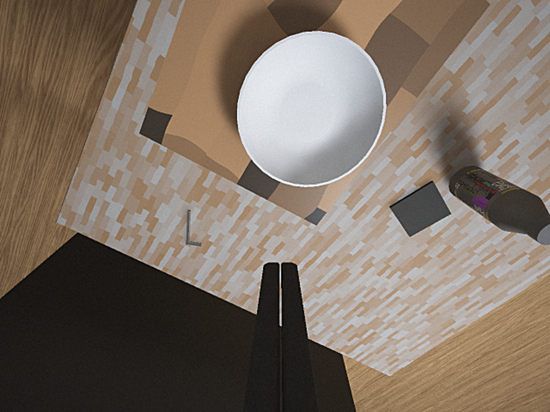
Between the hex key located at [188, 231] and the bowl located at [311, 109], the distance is 10.6 in.
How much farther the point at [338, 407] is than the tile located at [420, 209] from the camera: 9.6 in.
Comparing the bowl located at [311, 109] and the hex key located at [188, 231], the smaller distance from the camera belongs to the bowl.
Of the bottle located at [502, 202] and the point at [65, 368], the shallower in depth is the bottle located at [502, 202].
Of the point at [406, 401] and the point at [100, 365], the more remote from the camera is the point at [406, 401].
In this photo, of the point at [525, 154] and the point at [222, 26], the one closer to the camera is the point at [222, 26].
